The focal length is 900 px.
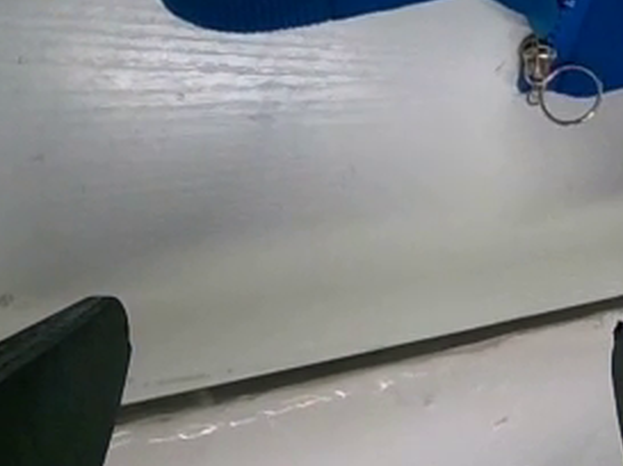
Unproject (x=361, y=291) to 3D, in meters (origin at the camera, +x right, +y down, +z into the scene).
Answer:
(0.017, 0.020, 0.305)

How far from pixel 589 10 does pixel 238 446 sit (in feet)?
0.61

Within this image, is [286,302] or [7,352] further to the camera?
[286,302]

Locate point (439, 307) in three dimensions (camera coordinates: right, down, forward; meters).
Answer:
(0.048, 0.027, 0.331)

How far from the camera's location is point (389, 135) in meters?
0.27

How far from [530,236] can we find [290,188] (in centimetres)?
11.4

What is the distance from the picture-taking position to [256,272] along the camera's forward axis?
0.28 metres

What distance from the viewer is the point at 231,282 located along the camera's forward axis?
0.27m

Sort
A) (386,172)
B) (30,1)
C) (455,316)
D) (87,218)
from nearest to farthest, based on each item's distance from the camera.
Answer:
(30,1) → (87,218) → (386,172) → (455,316)

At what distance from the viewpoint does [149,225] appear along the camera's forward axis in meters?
0.25

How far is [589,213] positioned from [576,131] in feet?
0.15

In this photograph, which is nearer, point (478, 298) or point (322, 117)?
point (322, 117)

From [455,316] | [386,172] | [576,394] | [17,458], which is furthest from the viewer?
[576,394]

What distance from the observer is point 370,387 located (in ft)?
1.08

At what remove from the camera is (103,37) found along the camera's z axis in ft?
0.70

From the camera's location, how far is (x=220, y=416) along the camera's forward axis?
301 mm

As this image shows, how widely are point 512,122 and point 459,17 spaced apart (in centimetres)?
5.0

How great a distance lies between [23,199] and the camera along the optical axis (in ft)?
0.74

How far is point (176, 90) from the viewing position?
231 millimetres

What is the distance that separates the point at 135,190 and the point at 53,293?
35 millimetres

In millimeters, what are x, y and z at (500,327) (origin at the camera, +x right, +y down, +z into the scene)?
(77, 38, 359)

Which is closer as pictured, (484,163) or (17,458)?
(17,458)

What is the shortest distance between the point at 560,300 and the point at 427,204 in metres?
0.10
